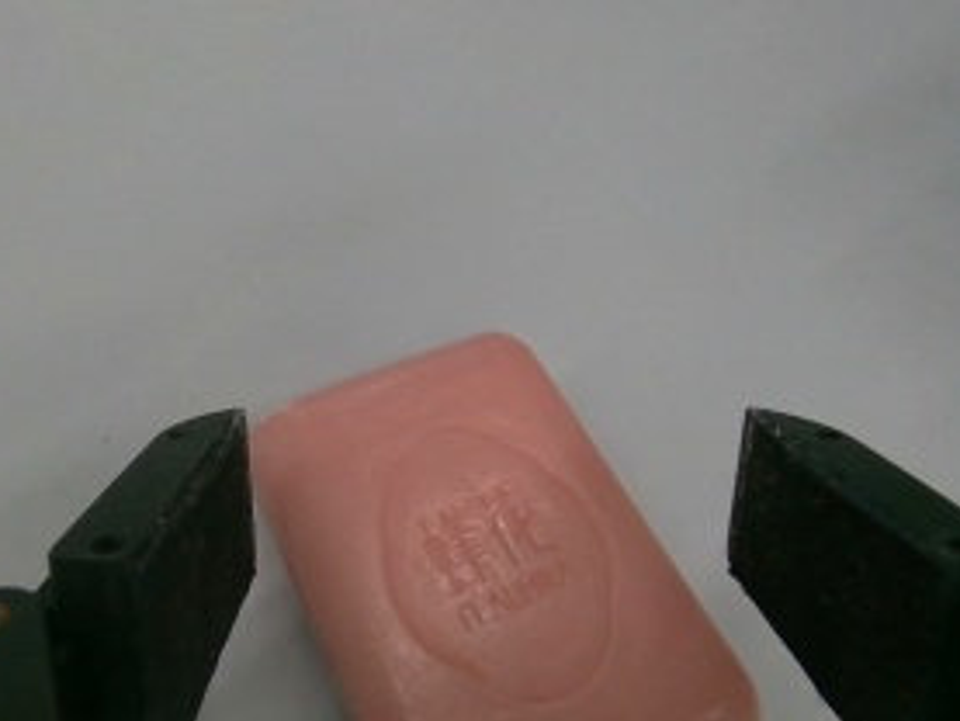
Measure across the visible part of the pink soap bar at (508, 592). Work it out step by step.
Actual size ≈ 5.1 cm
Edge pixels: (335, 670), (648, 530)
Apparent size = sqrt((648 - 335)^2 + (670 - 530)^2) = 343 px
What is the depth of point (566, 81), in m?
0.211
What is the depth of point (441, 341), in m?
0.163
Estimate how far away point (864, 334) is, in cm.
17.3
